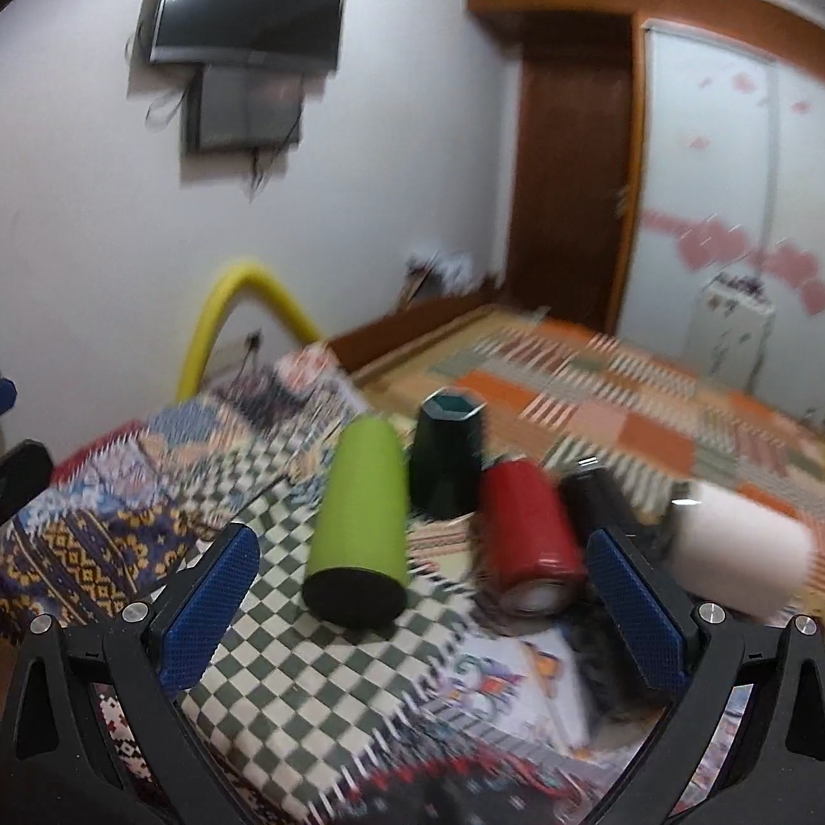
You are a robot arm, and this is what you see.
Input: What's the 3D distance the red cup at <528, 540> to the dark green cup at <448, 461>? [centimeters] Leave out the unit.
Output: 9.5
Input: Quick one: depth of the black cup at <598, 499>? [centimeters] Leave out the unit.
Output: 25.9
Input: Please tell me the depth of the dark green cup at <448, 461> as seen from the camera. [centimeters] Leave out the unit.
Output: 30.1
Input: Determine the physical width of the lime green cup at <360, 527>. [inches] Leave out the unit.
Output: 2.3
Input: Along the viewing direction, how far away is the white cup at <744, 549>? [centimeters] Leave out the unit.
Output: 19.2
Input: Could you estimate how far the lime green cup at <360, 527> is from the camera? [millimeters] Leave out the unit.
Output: 223
